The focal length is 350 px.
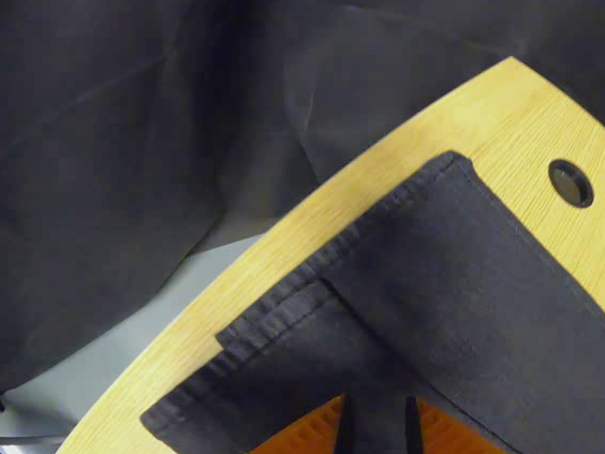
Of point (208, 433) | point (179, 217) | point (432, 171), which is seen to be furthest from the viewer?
point (179, 217)

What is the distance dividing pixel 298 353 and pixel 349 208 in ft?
0.360

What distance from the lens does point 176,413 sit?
17.1 centimetres

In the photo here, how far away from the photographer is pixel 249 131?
62.0cm

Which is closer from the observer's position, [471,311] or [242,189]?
[471,311]

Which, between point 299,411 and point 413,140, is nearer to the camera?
point 299,411

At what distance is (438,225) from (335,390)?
13.7 centimetres

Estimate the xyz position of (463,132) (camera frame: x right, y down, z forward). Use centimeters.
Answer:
(12.8, -9.2, 25.2)

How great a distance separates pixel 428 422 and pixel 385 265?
4.64 inches

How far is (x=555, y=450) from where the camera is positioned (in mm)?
149

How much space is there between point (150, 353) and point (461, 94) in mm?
336

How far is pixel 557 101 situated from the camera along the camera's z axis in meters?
0.275

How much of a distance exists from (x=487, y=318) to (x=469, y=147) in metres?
0.153

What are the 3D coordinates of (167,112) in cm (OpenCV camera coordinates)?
(-19.9, -18.5, 44.1)

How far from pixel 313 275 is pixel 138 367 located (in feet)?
0.442

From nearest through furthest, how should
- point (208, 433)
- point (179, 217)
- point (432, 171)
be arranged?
point (208, 433), point (432, 171), point (179, 217)

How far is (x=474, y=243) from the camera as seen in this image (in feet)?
0.701

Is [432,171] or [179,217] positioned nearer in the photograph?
[432,171]

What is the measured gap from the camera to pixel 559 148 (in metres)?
0.249

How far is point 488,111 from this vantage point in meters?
0.261

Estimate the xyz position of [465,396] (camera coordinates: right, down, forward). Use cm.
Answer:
(9.7, 12.1, 17.3)

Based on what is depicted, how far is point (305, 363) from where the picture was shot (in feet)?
0.595

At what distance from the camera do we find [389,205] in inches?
8.72
